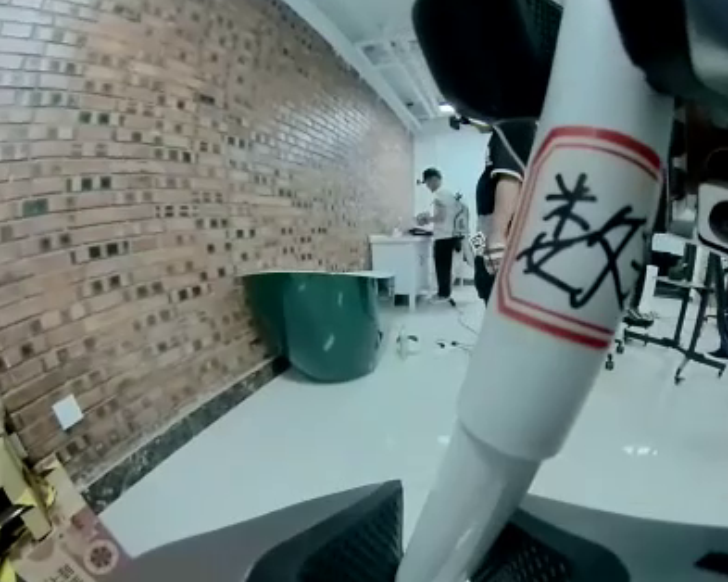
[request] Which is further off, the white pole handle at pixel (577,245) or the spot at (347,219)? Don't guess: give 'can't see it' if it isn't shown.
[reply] spot at (347,219)
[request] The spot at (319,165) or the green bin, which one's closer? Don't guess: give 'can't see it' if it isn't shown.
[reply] green bin
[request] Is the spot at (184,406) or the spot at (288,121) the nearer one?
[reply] spot at (184,406)
